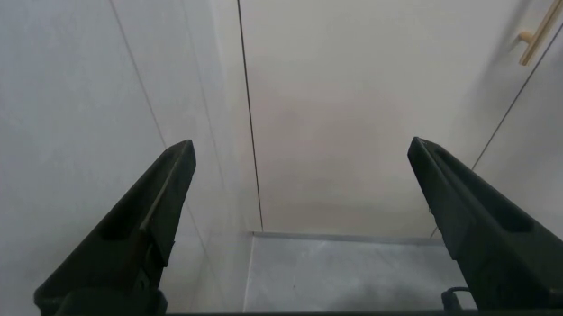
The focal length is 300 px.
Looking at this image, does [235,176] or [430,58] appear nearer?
[430,58]

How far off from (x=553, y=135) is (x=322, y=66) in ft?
1.23

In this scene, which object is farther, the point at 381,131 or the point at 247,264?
the point at 247,264

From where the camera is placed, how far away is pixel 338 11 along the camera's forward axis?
0.32m

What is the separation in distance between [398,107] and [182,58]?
284 mm

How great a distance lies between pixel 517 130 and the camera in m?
0.43

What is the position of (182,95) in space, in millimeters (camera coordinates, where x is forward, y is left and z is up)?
(279, 93, 59)

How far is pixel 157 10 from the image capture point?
23.2cm

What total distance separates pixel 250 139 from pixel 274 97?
3.24 inches

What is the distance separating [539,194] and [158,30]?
26.45 inches

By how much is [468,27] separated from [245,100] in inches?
10.79

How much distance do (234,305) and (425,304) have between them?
0.45 m

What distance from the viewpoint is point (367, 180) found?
51.0 centimetres

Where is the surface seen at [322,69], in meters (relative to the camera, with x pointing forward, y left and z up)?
(0.363, -0.051, 0.108)

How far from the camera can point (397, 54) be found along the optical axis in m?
0.35

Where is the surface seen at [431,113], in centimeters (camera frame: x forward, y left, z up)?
(41.0, -21.0, 6.2)

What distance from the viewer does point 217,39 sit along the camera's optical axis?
1.101 ft

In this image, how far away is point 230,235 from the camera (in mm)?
497

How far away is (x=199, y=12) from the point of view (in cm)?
29.6

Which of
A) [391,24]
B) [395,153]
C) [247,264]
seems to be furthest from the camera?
[247,264]

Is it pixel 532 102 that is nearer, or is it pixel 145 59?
pixel 145 59

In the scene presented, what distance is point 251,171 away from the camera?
0.49 m

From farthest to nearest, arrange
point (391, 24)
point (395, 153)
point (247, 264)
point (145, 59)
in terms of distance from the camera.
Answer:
1. point (247, 264)
2. point (395, 153)
3. point (391, 24)
4. point (145, 59)
